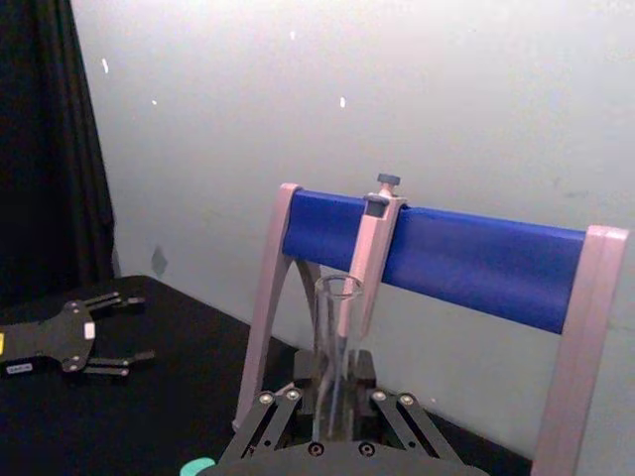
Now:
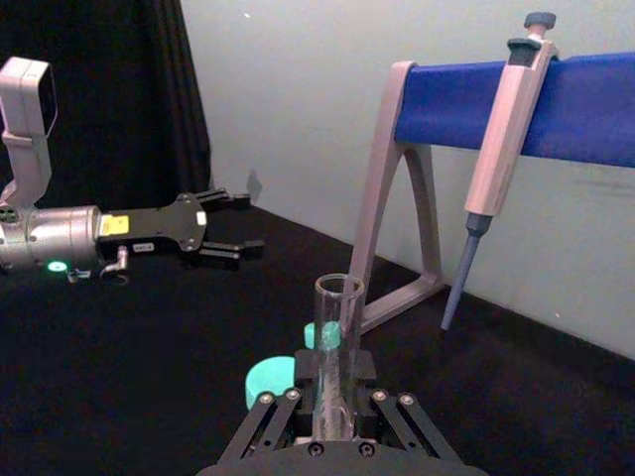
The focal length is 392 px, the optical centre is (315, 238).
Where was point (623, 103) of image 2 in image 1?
[450, 252]
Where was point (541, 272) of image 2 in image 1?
[417, 361]
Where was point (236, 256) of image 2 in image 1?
[125, 372]
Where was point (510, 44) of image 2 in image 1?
[366, 199]
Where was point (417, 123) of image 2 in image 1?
[301, 240]
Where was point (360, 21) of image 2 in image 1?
[258, 127]
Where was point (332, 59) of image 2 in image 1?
[234, 155]
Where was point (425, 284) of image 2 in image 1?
hidden
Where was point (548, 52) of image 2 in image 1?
[396, 205]
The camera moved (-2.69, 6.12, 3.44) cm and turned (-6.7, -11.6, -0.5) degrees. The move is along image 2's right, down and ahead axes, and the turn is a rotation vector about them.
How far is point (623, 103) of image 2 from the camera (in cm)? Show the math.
In image 1: (450, 252)
Lens distortion: small
Corrected for the turn = (450, 252) rotated by (6.7, 11.6, 0.5) degrees = (548, 207)
Shift in y = 207 - 103 = 104 px
Pixels from centre = 207 - 238 = -31 px
Depth = (focal length × move down - pixels from centre × move ahead) / shift = (392 × 6.12 - (-31) × 3.44) / 104 = (2399.04 - (-106.64)) / 104 = 2505.68 / 104 = 24.1 cm
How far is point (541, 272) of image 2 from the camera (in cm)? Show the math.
In image 1: (417, 361)
Lens distortion: small
Corrected for the turn = (417, 361) rotated by (6.7, 11.6, 0.5) degrees = (502, 321)
Shift in y = 321 - 272 = 49 px
Pixels from centre = 321 - 238 = 83 px
Depth = (focal length × move down - pixels from centre × move ahead) / shift = (392 × 6.12 - 83 × 3.44) / 49 = (2399.04 - 285.52) / 49 = 2113.52 / 49 = 43.1 cm
